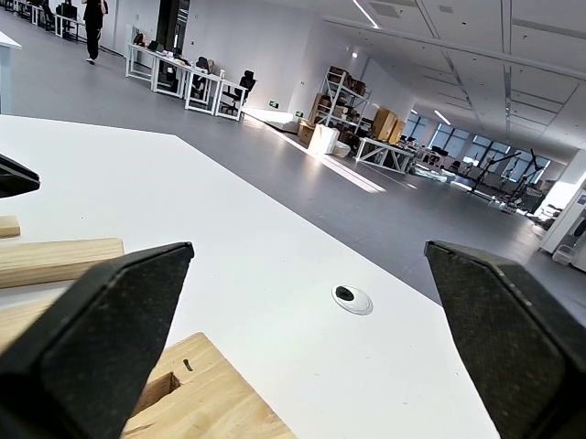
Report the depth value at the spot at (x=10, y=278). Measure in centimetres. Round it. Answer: That's 23 centimetres.
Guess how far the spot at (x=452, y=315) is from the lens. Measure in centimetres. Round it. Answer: 8 centimetres or so.
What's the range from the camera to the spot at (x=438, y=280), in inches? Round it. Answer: About 4 inches.
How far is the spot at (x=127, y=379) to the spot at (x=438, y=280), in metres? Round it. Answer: approx 0.09 metres
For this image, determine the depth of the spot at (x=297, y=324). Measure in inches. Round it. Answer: Around 12 inches.
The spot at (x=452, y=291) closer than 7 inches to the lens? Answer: yes
